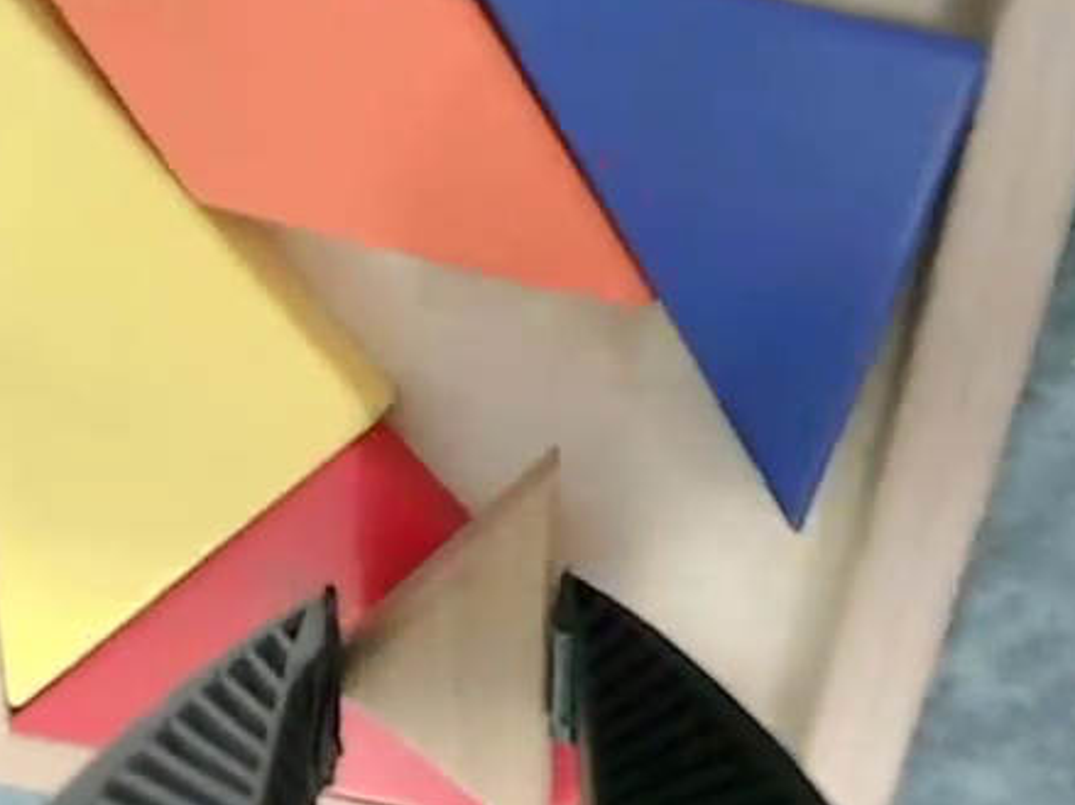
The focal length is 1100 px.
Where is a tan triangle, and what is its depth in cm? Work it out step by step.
Position in the image: (468, 664)
Opposite edges: (348, 646), (546, 653)
Size in pixels = √((546 - 348)² + (653 - 646)²) = 198 px
True size ≈ 2.3 cm
Distance from the camera = focal length × true size / size in pixels = 1100 × 2.3 / 198 = 12.8 cm
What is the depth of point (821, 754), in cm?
13.3
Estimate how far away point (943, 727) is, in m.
0.130
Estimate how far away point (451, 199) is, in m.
0.117
